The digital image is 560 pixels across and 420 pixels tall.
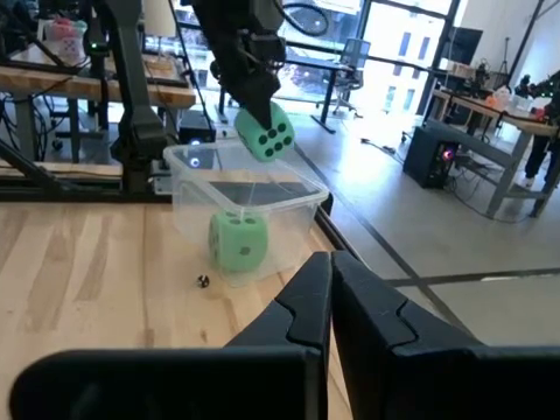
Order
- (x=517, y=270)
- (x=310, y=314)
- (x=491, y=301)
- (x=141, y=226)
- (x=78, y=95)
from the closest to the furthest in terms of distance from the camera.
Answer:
(x=310, y=314), (x=141, y=226), (x=78, y=95), (x=491, y=301), (x=517, y=270)

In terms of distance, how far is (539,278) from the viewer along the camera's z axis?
2405 millimetres

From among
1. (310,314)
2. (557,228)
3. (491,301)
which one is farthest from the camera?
(557,228)

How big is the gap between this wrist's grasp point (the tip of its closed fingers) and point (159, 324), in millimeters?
453

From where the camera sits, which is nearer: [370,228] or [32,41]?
[32,41]

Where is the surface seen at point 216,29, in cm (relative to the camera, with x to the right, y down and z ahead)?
(-8.9, -25.6, 53.7)

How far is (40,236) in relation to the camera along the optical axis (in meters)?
0.630

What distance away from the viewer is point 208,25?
53.6 cm

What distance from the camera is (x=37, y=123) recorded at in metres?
1.700

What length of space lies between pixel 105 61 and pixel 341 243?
147.2 cm

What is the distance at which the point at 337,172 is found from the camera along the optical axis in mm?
3438

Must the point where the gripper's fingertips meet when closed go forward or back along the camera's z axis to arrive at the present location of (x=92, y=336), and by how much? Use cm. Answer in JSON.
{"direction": "forward", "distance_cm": 36.4}

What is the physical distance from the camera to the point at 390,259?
227.3 cm

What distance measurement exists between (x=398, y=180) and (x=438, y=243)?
1087 millimetres

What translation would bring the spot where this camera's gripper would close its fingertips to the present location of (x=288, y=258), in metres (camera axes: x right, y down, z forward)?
(-0.001, 0.063, 0.524)

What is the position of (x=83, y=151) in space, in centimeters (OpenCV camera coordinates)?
(-137.7, -41.5, 272.8)

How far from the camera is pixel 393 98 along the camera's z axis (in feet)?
17.167

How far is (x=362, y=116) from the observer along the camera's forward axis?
5.139 meters

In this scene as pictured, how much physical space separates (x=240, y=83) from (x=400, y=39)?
518.6cm

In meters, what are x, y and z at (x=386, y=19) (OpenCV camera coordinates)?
(1.411, -2.512, 4.854)

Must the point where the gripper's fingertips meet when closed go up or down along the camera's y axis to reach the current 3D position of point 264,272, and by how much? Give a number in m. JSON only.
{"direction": "down", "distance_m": 0.084}

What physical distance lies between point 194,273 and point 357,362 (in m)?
0.556

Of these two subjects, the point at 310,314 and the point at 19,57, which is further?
the point at 19,57

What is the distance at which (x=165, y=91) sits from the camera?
1601mm

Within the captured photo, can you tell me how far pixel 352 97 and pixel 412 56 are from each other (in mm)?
1010

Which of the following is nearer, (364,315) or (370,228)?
(364,315)

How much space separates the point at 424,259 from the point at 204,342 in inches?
83.05
